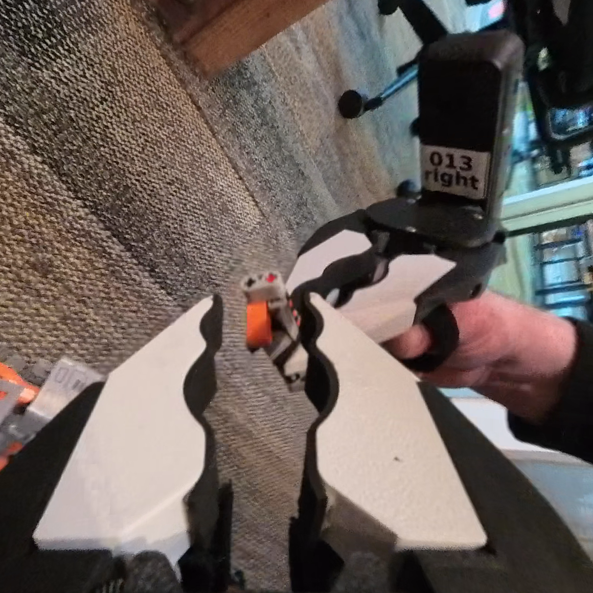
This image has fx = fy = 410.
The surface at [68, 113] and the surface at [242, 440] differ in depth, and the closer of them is the surface at [68, 113].
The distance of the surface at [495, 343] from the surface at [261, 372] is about 16.8 inches.
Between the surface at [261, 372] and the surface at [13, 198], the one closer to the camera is the surface at [13, 198].
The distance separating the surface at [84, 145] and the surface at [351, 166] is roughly 28.9 inches.
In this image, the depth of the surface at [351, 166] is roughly 41.9 inches.
